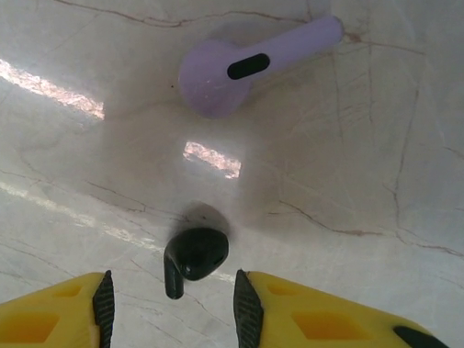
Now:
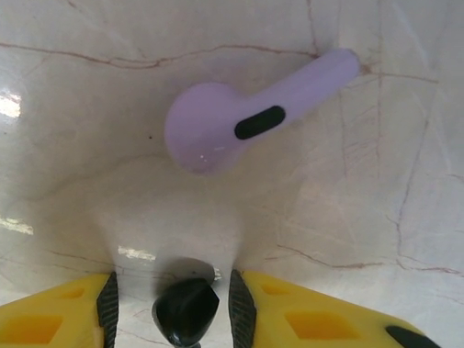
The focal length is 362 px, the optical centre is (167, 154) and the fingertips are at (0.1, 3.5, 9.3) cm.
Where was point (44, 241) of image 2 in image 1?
[83, 172]
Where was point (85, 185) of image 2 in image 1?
[118, 124]
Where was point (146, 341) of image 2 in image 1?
[160, 281]
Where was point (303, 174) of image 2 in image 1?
[302, 133]
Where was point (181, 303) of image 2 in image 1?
[193, 247]
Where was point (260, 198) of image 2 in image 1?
[263, 152]
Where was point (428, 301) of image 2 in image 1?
[432, 283]
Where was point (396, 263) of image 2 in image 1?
[395, 235]
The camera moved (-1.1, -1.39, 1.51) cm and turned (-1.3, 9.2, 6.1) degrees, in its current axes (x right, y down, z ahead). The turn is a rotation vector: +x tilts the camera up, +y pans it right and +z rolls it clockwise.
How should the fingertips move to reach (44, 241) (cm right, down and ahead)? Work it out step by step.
In image 1: (83, 172)
Lens distortion: small
With the camera's turn undone = (83, 172) rotated by (1.3, -9.2, -6.1) degrees = (21, 177)
Disparity in y = 177 − 241 = -64 px
Pixels from centre = 177 − 154 = 23 px
Depth = (focal length × move down − pixels from centre × move ahead) / disparity = (362 × (-1.39) − 23 × 1.51) / (-64) = (-503.18 − 34.73) / (-64) = -537.91 / (-64) = 8.4 cm
Right of the camera = (x − centre x) × depth / focal length = (44 − 167) × 8.4 / 362 = -2.9 cm
Down from the camera = (y − centre y) × depth / focal length = (241 − 154) × 8.4 / 362 = 2.0 cm
Offset = (right, down, depth) − fingertips = (-2.9, 2.0, 8.4) − (0.1, 3.5, 9.3) = (-3.0, -1.5, -0.9) cm
Between the fingers? maybe
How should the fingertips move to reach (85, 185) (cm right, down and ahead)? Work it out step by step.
In image 1: (118, 124)
Lens distortion: small
With the camera's turn undone = (118, 124) rotated by (1.3, -9.2, -6.1) degrees = (53, 123)
Disparity in y = 123 − 185 = -62 px
Pixels from centre = 123 − 154 = -31 px
Depth = (focal length × move down − pixels from centre × move ahead) / disparity = (362 × (-1.39) − (-31) × 1.51) / (-62) = (-503.18 − (-46.81)) / (-62) = -456.37 / (-62) = 7.4 cm
Right of the camera = (x − centre x) × depth / focal length = (85 − 167) × 7.4 / 362 = -1.7 cm
Down from the camera = (y − centre y) × depth / focal length = (185 − 154) × 7.4 / 362 = 0.6 cm
Offset = (right, down, depth) − fingertips = (-1.7, 0.6, 7.4) − (0.1, 3.5, 9.3) = (-1.8, -2.9, -1.9) cm
Between the fingers? no
